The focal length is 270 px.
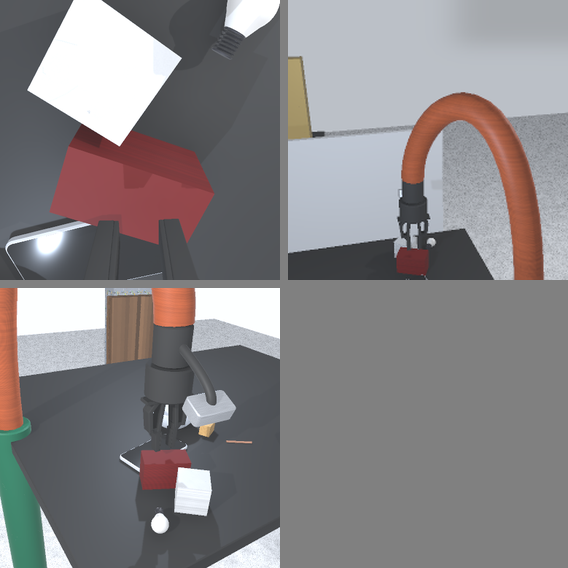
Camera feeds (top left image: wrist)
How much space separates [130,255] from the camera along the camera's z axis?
0.229 metres

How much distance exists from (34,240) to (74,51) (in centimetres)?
16.9

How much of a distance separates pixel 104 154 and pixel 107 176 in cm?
1.2

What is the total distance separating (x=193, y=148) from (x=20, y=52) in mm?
136

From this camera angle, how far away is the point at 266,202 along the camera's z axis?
22.0 centimetres

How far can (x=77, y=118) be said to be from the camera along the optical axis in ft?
0.447

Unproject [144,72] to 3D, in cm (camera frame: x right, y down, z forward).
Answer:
(0.2, -3.2, 12.8)

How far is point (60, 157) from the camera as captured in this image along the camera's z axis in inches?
8.00

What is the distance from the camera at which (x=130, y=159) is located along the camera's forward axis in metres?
0.152

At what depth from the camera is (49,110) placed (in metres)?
0.189

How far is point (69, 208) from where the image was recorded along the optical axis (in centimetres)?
15.4

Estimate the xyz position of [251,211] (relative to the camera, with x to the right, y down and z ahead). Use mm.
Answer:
(90, 58, 223)

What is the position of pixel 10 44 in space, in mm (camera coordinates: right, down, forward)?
(-84, -62, 173)

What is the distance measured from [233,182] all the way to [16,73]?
0.177 metres

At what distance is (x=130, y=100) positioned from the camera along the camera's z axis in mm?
133

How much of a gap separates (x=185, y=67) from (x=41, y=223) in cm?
17.0

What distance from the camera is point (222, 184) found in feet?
0.700
